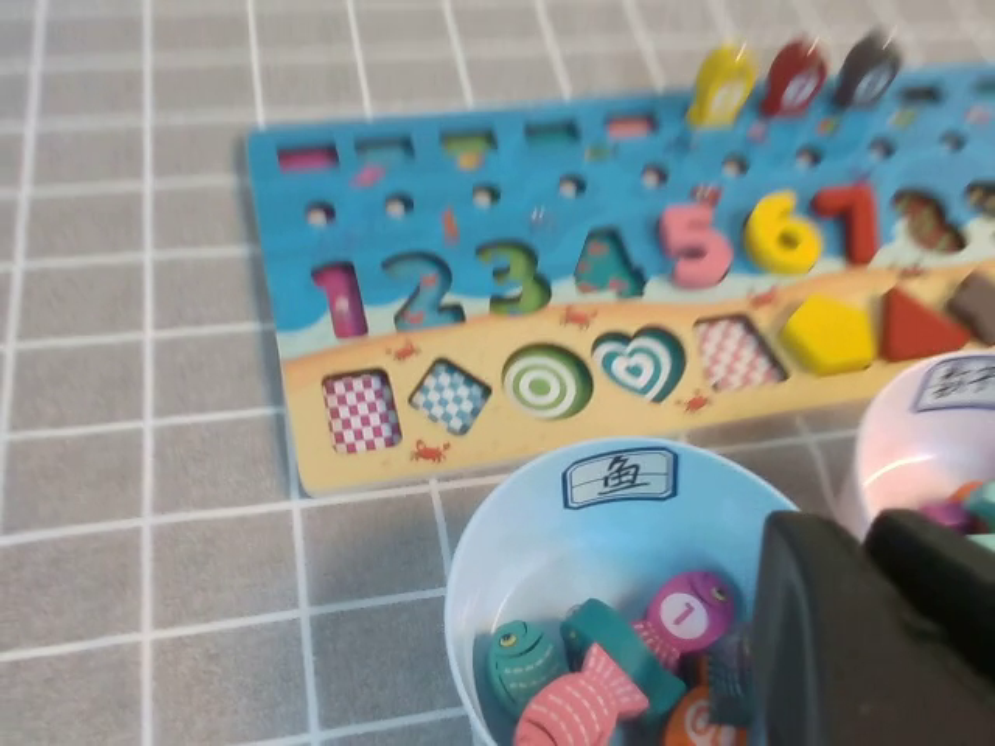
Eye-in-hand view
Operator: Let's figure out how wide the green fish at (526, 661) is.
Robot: 2.3 centimetres
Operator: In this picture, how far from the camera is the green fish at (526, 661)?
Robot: 28.6 centimetres
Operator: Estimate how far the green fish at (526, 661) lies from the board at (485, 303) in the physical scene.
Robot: 14.6 centimetres
